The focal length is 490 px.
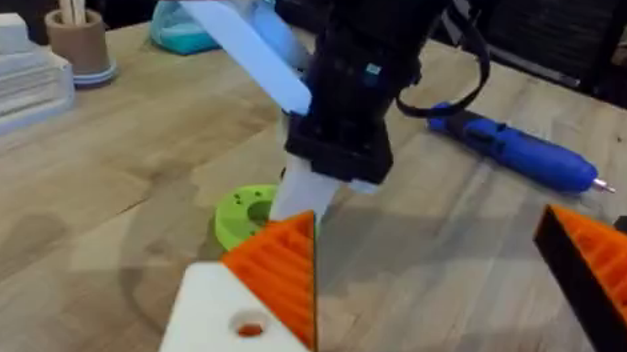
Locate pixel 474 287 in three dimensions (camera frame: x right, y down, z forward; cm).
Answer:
(13.6, 9.5, 40.8)

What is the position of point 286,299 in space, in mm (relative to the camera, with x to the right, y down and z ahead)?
(-8, 38, 146)

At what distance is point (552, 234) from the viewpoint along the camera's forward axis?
0.166 meters

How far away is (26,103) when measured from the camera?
48.4 cm

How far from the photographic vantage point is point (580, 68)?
1.706 metres

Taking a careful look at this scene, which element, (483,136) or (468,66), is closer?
(483,136)

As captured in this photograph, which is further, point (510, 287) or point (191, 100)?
point (191, 100)

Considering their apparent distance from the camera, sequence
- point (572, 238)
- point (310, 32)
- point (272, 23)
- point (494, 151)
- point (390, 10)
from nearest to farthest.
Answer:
point (572, 238), point (390, 10), point (272, 23), point (494, 151), point (310, 32)

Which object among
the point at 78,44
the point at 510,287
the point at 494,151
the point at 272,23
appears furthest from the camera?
the point at 494,151

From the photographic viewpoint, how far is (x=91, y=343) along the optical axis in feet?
0.983

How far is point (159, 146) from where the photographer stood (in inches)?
19.42

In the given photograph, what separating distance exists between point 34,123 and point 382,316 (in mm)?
387

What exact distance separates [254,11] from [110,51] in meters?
0.456

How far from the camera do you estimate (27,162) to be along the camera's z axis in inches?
17.14

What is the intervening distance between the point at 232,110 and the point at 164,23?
18.0cm

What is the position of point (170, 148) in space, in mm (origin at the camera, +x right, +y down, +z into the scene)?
(-145, -27, 492)

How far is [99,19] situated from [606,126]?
0.734 metres

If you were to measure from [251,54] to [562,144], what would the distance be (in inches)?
22.18

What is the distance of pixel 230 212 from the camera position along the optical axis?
0.399 meters

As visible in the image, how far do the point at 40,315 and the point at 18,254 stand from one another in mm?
63

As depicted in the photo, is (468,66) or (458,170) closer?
(458,170)

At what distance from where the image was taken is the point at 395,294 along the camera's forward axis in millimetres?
385

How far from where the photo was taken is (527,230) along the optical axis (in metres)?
0.492
